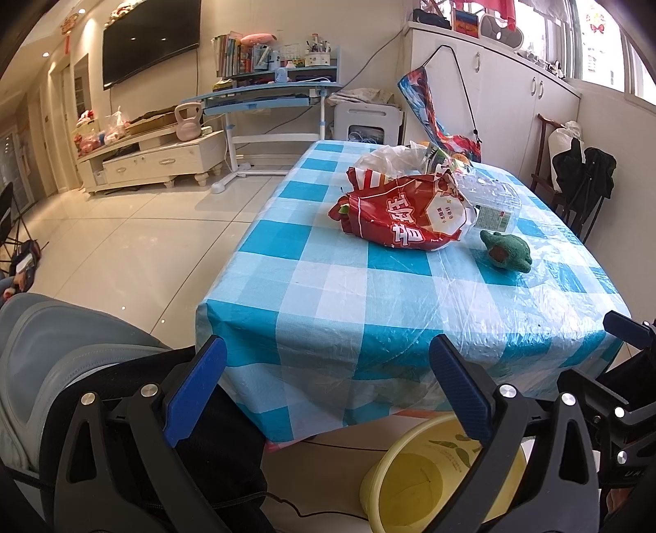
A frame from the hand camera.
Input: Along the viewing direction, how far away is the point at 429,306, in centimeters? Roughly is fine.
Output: 17 centimeters.
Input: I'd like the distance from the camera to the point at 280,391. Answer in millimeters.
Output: 194 millimeters.
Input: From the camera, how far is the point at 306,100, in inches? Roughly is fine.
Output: 38 inches.
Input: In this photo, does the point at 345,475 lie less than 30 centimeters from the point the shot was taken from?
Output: No.
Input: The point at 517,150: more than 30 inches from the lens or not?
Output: Yes.
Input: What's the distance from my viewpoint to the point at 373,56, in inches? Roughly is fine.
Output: 43 inches.
